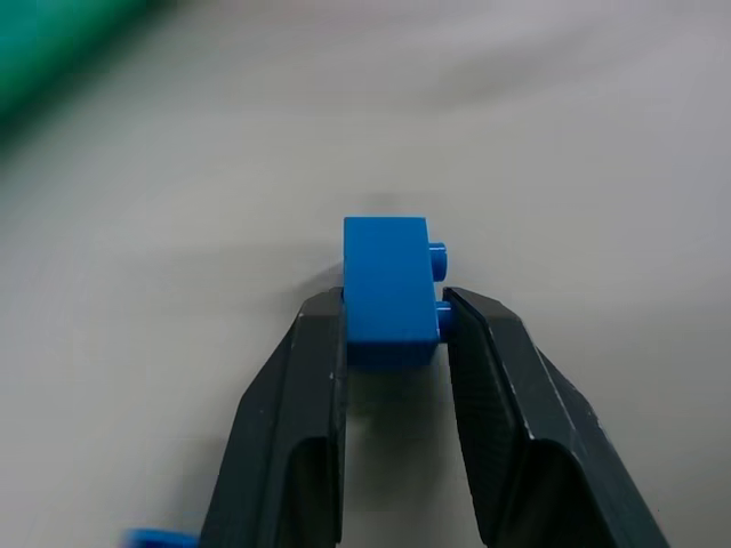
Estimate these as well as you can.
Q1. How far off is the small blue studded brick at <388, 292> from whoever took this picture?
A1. approx. 0.09 metres

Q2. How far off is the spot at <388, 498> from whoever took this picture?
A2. approx. 0.09 metres

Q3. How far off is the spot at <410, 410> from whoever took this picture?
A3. approx. 0.10 metres

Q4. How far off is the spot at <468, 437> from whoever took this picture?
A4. approx. 0.08 metres

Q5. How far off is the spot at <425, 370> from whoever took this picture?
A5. approx. 0.10 metres

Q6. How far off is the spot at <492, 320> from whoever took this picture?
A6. approx. 0.07 metres

